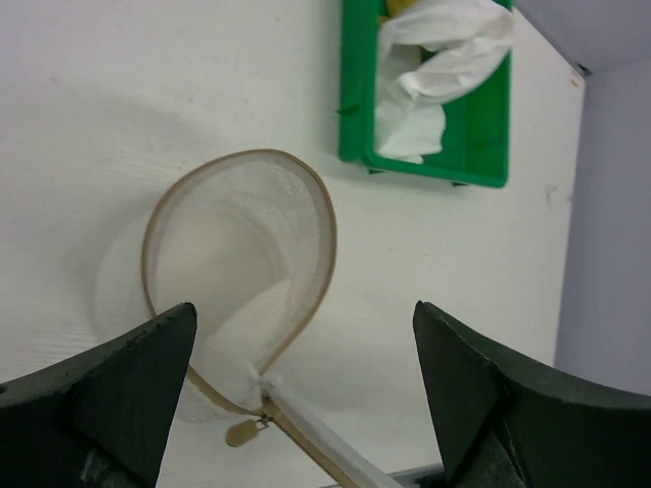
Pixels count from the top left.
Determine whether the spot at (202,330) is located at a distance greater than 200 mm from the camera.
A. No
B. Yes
B

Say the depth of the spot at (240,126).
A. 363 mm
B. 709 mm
A

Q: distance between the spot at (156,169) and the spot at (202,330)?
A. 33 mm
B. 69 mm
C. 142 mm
C

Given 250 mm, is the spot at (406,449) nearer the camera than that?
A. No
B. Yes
A

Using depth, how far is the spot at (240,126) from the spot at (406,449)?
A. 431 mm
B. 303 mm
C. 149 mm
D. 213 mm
A

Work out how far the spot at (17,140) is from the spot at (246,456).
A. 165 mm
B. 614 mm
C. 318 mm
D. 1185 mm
C

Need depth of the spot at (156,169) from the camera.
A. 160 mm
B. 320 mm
B

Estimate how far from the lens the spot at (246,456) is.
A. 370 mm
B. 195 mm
A

